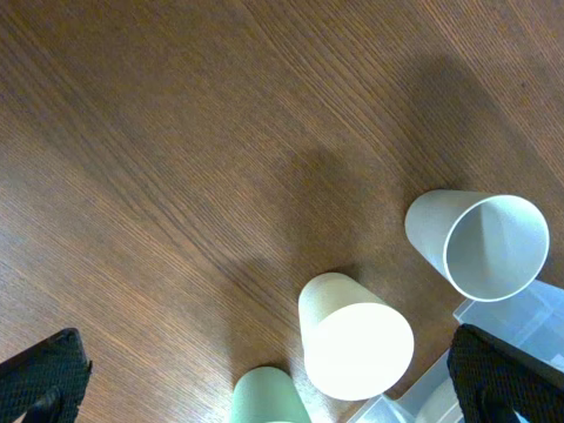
> how far do my fingers have to go to hit the green cup, each way
(Unit: cm) Round it.
0 centimeters to the left, 19 centimeters down, 13 centimeters forward
